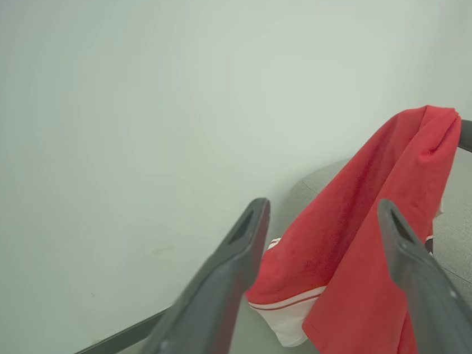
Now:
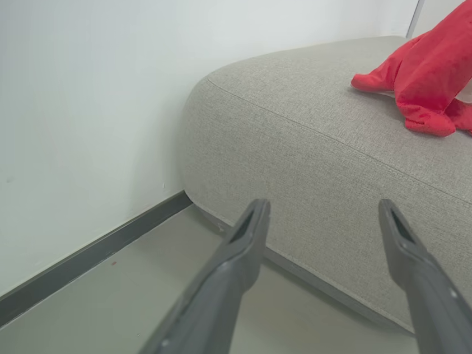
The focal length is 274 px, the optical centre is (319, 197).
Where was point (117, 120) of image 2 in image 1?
[243, 203]
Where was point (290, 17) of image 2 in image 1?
[364, 129]
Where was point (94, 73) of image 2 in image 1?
[236, 177]
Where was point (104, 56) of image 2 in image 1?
[243, 168]
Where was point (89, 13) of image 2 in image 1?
[239, 147]
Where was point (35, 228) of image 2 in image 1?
[185, 267]
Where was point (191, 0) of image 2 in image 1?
[296, 131]
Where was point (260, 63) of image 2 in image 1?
[336, 169]
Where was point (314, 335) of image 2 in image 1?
out of view
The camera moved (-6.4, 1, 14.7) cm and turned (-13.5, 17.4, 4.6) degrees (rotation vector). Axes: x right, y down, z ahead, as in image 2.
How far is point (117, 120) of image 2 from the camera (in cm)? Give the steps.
Match in image 1: (243, 203)
Lens distortion: too large to triangulate
Estimated depth ≈ 38.8 cm
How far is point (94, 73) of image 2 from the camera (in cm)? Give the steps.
Match in image 1: (236, 177)
Lens distortion: too large to triangulate
Estimated depth ≈ 33.2 cm
